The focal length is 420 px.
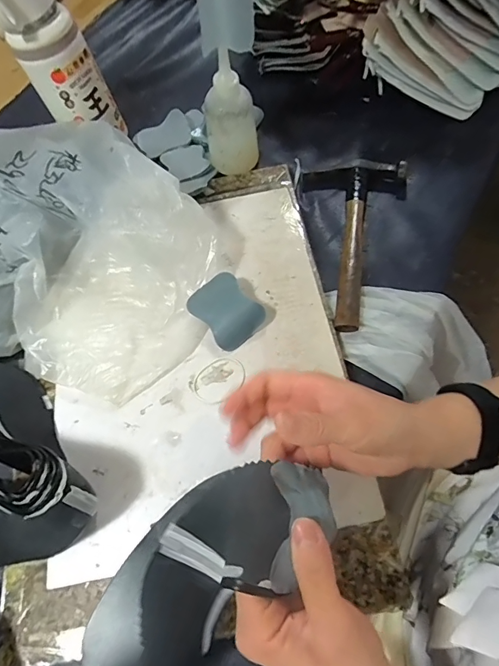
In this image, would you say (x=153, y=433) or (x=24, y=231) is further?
(x=24, y=231)

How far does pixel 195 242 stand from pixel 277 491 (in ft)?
0.940

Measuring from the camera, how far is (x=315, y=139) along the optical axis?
0.571 m

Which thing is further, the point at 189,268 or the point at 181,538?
the point at 189,268

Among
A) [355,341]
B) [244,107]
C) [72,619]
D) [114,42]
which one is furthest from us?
[114,42]

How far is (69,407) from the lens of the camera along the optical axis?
16.78 inches

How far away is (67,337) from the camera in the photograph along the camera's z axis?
1.464 ft

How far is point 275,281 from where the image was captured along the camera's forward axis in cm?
46.7

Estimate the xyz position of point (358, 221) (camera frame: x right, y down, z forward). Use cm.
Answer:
(12.5, -12.7, 48.6)

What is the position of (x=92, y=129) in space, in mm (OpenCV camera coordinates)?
(-185, -241, 513)

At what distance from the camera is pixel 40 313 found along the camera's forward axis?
1.501ft

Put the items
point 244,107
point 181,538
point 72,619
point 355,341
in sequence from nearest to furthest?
point 181,538, point 72,619, point 355,341, point 244,107

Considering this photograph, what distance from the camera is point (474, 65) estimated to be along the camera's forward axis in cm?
51.8

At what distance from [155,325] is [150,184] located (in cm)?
14.9

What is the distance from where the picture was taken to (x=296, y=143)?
1.878 feet

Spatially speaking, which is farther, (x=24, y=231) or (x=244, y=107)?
(x=244, y=107)

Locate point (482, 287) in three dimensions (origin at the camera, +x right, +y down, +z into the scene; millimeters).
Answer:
(684, -131, 1230)

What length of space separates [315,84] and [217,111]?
0.148 metres

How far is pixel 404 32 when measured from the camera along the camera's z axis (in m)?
0.497

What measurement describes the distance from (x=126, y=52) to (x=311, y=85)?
13.05 inches

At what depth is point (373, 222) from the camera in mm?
510

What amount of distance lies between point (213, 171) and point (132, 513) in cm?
41.7

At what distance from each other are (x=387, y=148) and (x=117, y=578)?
56.6cm
